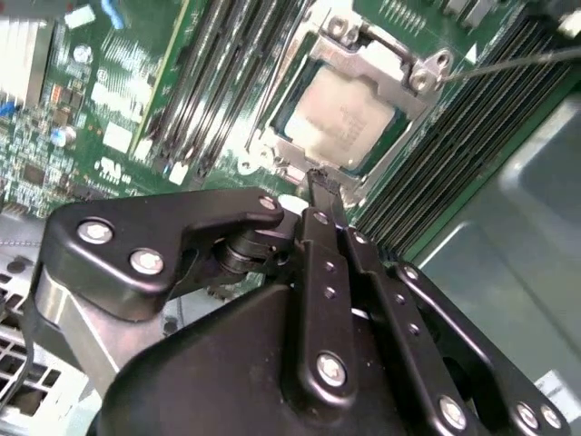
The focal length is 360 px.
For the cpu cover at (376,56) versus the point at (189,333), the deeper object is the cpu cover at (376,56).
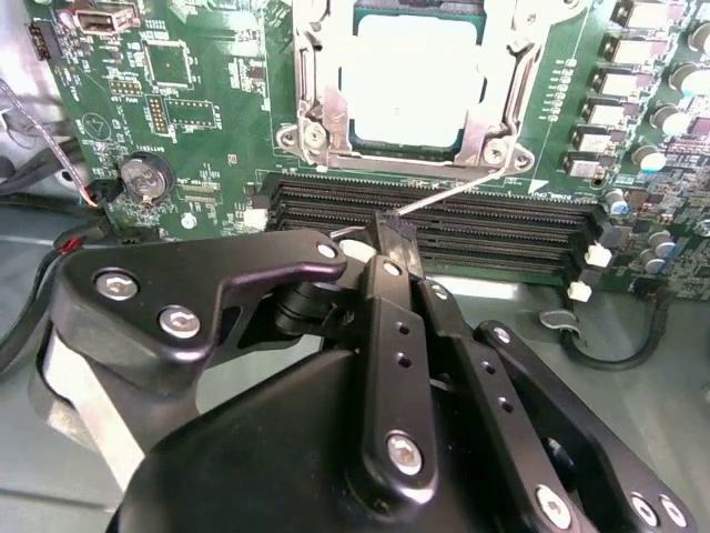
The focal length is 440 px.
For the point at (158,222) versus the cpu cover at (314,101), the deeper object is the point at (158,222).
